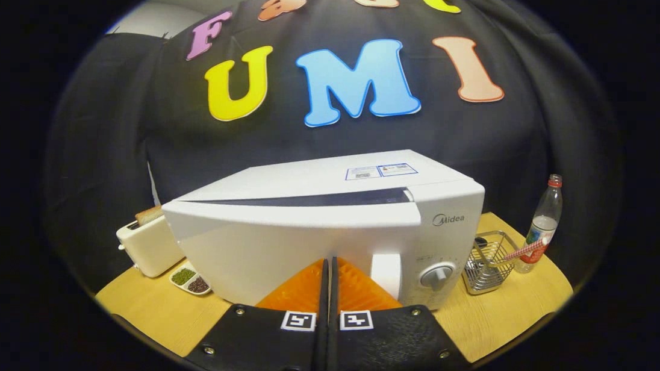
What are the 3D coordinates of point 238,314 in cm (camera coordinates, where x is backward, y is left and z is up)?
(-6.3, 4.1, -6.7)

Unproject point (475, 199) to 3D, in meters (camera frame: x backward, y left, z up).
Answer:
(-0.134, -0.123, -0.014)

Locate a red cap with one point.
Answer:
(556, 182)

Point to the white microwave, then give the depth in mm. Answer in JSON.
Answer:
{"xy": [328, 221], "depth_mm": 141}

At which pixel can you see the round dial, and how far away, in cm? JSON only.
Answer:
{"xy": [437, 274], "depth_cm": 16.0}

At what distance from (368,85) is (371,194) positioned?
0.49m

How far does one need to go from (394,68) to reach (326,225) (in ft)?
1.89

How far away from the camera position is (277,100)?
22.86 inches

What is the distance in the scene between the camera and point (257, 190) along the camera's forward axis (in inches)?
8.91

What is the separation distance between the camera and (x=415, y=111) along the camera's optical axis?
486 millimetres

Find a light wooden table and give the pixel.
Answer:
(141, 312)

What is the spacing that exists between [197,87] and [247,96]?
300 mm

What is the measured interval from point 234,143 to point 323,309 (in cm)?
69.6

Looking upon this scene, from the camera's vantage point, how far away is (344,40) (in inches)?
18.90

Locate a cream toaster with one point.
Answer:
(149, 246)

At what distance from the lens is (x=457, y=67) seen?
1.302ft

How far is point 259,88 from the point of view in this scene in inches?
22.78

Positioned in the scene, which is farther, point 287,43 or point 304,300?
point 287,43

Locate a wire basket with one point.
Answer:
(488, 263)

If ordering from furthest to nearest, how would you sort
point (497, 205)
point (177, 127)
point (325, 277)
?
point (177, 127) > point (497, 205) > point (325, 277)

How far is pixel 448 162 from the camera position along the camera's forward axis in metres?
0.48

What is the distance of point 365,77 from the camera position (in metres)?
0.50

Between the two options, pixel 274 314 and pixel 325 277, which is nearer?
pixel 274 314
